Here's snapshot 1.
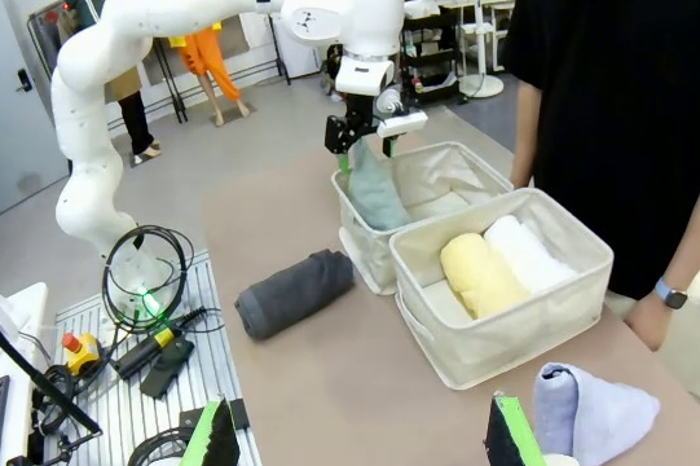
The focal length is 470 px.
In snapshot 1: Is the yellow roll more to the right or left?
Right
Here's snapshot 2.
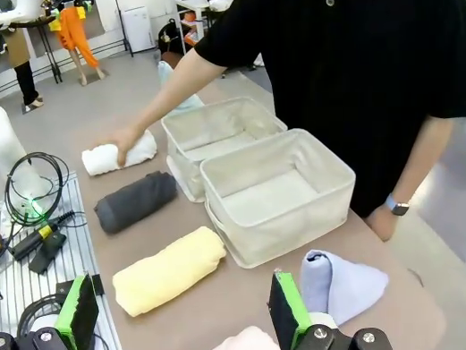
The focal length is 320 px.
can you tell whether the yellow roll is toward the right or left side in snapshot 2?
Left
